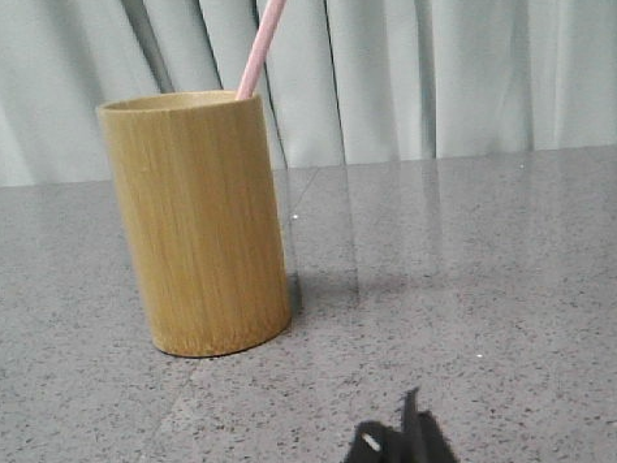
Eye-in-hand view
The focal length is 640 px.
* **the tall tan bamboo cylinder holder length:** 15 cm
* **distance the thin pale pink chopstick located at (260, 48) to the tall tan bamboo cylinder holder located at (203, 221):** 9 cm
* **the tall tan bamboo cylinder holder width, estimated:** 8 cm
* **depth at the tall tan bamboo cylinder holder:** 32 cm
